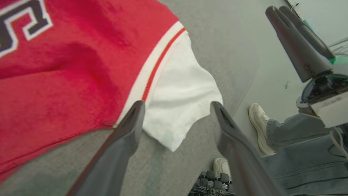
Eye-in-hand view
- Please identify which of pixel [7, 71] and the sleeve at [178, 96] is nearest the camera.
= pixel [7, 71]
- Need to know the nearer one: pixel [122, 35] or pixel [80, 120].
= pixel [80, 120]
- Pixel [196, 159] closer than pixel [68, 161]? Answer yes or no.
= no
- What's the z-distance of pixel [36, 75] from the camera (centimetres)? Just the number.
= 10.8
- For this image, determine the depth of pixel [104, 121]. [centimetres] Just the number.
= 12.5
